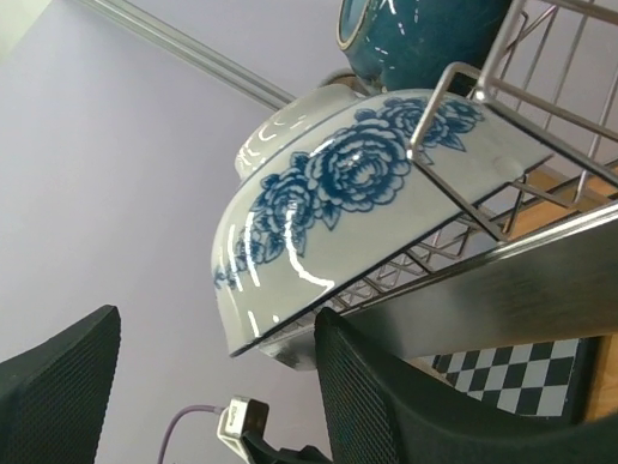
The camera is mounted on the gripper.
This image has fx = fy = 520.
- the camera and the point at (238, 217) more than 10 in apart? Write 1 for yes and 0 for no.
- 0
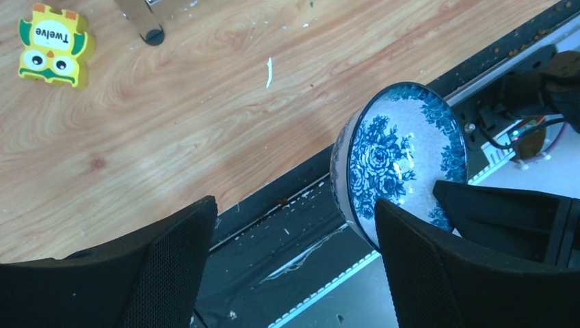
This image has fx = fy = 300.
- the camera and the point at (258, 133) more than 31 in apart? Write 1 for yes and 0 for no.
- 0
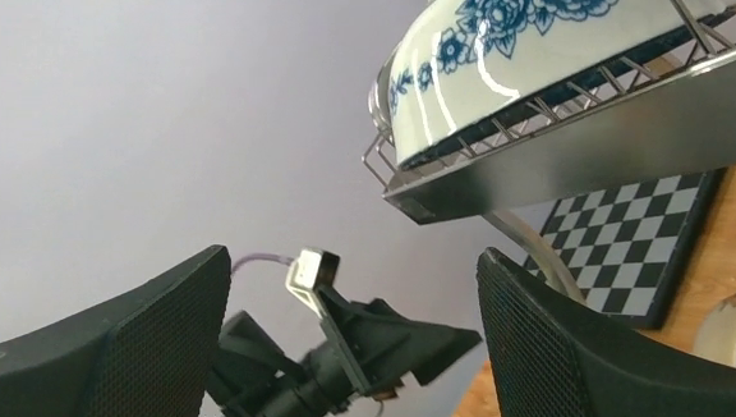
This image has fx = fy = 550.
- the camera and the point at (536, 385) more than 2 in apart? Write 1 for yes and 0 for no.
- 1
